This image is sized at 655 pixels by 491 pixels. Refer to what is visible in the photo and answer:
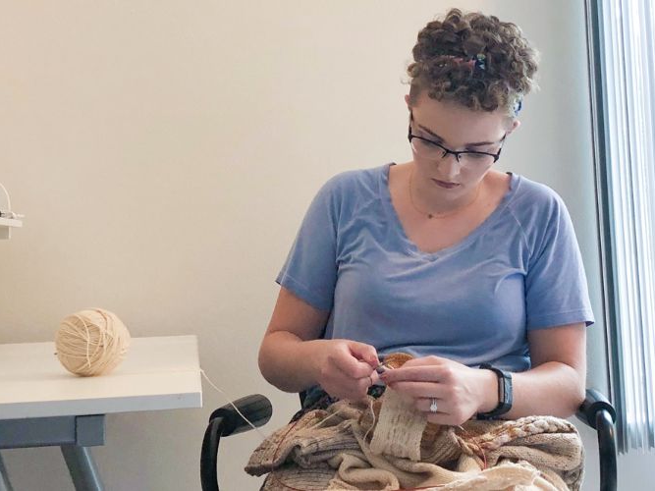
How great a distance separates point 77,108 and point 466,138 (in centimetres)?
94

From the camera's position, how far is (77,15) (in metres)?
1.80

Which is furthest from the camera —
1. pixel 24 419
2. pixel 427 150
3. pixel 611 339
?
pixel 611 339

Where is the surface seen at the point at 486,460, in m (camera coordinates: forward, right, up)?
(1.08, 0.20, -0.27)

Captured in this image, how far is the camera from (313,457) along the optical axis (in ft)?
3.70

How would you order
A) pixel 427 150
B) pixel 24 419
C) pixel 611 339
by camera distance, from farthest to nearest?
pixel 611 339
pixel 427 150
pixel 24 419

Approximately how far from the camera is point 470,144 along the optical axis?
124cm

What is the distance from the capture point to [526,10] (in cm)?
190

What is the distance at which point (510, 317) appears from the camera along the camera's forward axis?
1.31 metres

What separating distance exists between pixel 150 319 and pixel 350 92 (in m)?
0.66

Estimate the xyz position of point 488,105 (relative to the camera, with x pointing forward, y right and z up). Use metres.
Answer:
(1.21, 0.23, 0.20)

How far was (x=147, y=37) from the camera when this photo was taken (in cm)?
182

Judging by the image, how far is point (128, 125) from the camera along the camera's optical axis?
1.81 m

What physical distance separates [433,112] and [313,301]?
38cm

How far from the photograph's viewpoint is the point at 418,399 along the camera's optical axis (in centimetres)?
110

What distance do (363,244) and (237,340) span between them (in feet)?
1.90

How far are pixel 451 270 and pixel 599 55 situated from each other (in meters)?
0.77

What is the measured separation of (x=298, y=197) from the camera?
186 centimetres

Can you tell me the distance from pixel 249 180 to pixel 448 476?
3.20 feet

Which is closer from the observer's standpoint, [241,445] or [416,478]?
[416,478]

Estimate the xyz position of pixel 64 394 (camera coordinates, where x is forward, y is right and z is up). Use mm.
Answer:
(1089, -340, -192)

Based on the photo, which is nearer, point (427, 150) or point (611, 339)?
point (427, 150)

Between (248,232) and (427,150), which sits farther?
(248,232)
